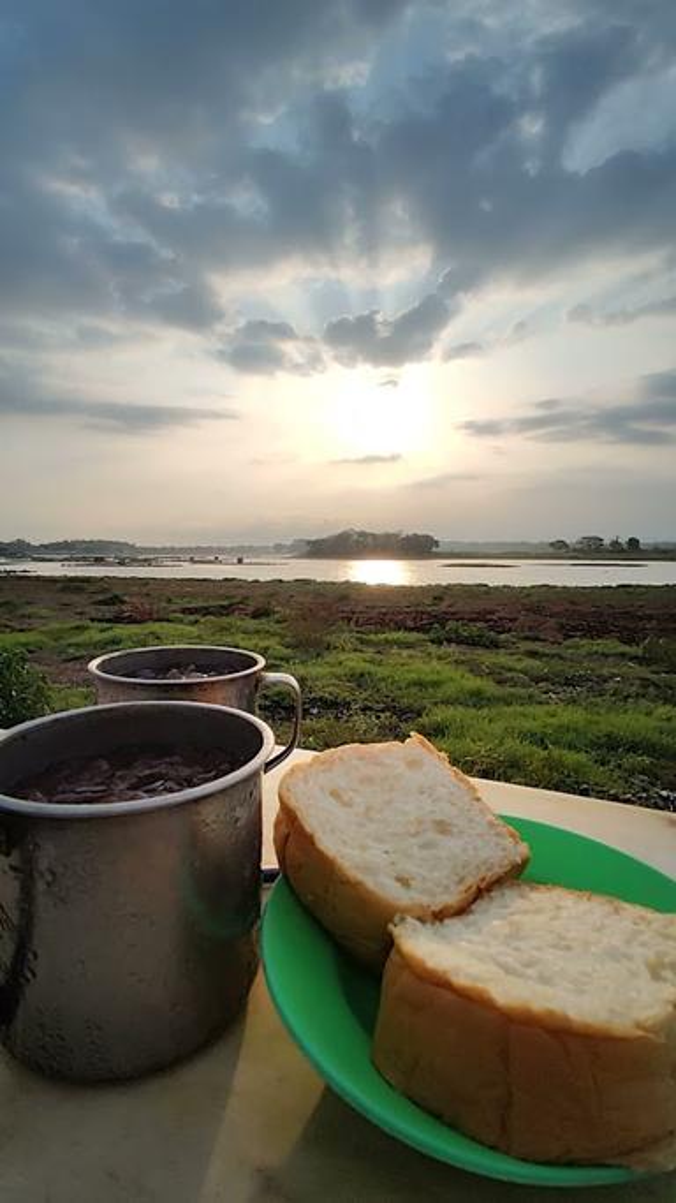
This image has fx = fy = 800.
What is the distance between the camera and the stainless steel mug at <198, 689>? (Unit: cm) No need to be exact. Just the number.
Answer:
32
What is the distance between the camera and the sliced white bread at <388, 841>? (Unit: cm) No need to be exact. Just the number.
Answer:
29
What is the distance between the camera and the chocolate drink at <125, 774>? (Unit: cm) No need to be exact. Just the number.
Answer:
26
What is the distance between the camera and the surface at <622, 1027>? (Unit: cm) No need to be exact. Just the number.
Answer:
20
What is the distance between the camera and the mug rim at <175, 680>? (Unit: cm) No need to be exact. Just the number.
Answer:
33
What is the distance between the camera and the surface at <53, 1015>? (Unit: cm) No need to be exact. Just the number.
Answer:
22
